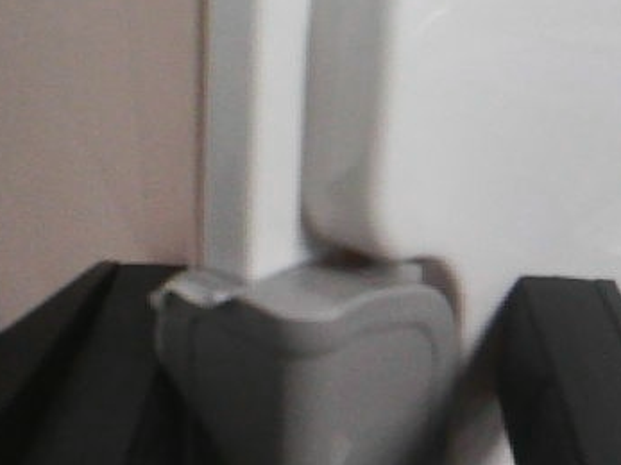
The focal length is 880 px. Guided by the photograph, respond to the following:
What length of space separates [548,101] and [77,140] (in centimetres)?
5.9

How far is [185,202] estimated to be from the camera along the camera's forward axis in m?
0.10

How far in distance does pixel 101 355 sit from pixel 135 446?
13 mm

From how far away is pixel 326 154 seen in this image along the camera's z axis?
9.2 cm

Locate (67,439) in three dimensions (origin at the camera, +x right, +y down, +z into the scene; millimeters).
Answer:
(-22, 18, 83)

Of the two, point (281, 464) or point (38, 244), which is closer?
point (281, 464)

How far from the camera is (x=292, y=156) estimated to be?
0.302ft

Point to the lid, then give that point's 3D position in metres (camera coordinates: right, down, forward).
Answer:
(557, 2), at (0.029, -0.027, 0.100)

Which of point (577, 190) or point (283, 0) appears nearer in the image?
point (283, 0)

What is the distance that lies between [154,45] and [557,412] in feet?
0.18

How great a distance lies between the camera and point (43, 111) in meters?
0.12

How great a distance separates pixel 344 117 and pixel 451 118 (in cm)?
1.4

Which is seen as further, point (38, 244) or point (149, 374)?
point (38, 244)

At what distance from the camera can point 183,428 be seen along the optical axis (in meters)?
0.10

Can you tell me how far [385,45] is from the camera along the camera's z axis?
3.39 inches

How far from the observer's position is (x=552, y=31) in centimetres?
10.1

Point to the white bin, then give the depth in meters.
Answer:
[92,38], 0.102 meters

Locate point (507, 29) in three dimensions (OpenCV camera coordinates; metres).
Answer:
(0.022, -0.023, 0.096)

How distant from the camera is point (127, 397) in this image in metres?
0.09
